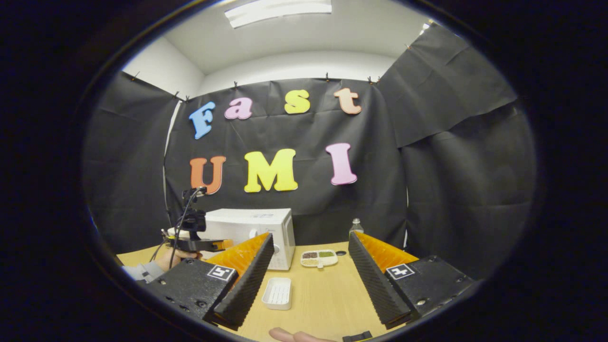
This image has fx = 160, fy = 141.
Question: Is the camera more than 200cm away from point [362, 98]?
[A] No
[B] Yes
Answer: A

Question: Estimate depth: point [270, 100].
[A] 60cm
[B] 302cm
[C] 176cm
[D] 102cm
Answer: D

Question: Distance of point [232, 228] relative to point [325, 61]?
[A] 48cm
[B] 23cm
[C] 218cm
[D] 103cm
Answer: C

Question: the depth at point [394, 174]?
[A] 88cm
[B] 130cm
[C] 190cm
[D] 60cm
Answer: A

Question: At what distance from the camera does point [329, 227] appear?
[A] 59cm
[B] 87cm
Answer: B

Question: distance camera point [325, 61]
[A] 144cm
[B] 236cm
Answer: A

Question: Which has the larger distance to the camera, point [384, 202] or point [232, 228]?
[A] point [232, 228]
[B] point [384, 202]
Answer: B

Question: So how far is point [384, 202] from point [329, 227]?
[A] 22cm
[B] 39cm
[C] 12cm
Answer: B

